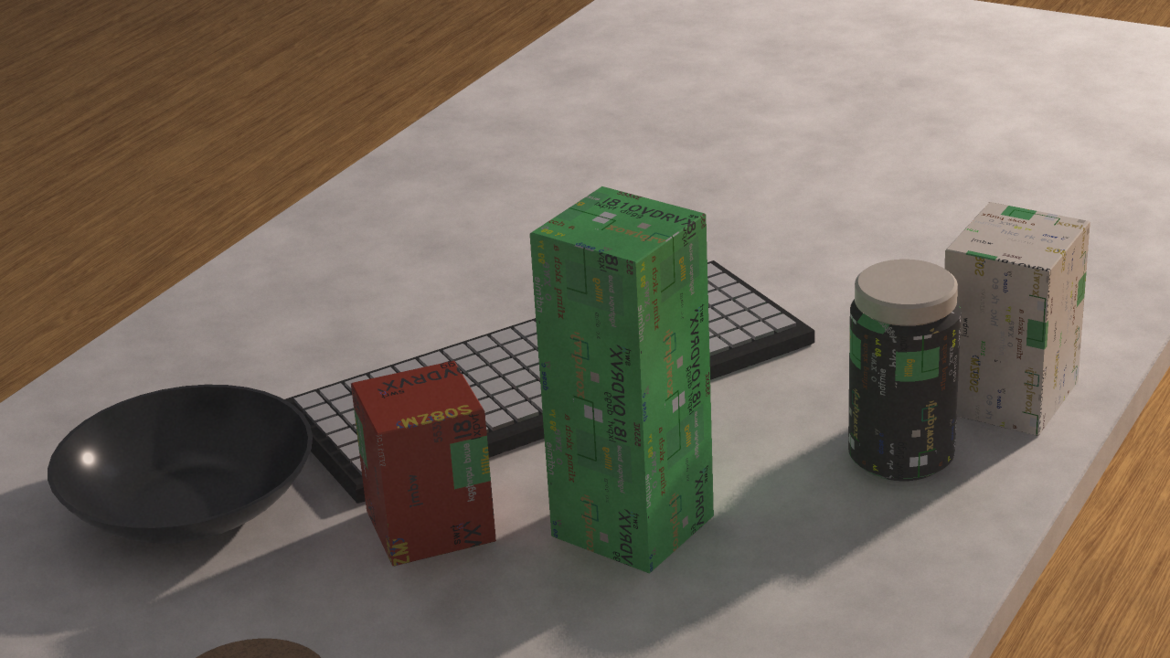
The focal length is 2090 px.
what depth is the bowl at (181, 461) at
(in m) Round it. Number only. 1.4
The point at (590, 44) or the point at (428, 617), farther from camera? point at (590, 44)
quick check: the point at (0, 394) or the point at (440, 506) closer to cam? point at (440, 506)
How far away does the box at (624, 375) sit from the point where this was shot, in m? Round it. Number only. 1.2
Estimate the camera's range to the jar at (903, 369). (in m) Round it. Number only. 1.3
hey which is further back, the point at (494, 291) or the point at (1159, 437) point at (1159, 437)
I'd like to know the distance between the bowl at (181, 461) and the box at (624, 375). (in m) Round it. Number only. 0.4
